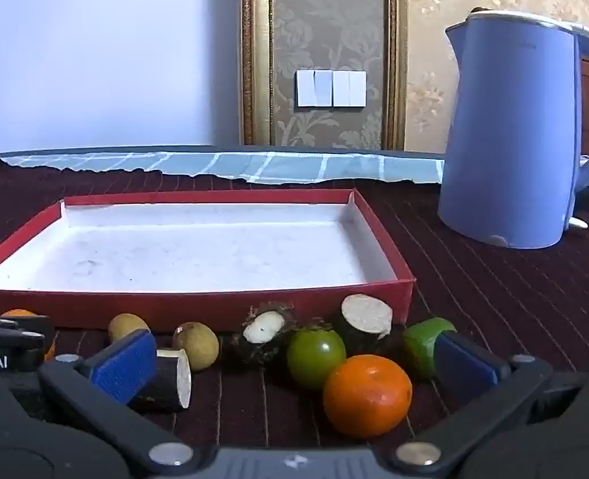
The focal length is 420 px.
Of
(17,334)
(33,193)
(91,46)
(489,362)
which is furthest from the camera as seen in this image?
(91,46)

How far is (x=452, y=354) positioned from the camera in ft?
0.37

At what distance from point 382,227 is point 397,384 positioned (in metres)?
0.17

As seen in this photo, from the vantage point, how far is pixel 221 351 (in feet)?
0.80

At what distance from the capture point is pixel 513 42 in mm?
317

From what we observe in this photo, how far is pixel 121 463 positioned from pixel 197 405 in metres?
0.16

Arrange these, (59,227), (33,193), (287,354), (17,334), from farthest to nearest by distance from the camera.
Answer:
(33,193), (59,227), (287,354), (17,334)

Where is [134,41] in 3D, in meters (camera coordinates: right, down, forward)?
(-0.405, -0.500, 0.932)

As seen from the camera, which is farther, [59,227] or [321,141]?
[321,141]

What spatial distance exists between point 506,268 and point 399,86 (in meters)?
0.76

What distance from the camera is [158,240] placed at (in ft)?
1.26

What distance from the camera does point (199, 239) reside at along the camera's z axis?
0.39 metres

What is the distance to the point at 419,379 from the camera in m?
0.22

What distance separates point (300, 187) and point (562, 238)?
0.32m

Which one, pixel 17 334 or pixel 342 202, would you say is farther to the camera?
pixel 342 202

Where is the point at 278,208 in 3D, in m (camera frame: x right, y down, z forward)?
(-0.016, -0.031, 0.418)

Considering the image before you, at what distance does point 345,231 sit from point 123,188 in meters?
0.32

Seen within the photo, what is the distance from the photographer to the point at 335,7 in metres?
0.89

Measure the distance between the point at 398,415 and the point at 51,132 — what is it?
113.3cm

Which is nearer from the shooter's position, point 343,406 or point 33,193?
point 343,406

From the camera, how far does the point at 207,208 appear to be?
414mm

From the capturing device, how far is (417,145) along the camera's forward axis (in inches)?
43.33

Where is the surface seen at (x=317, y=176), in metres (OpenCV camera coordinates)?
(0.032, -0.087, 0.588)
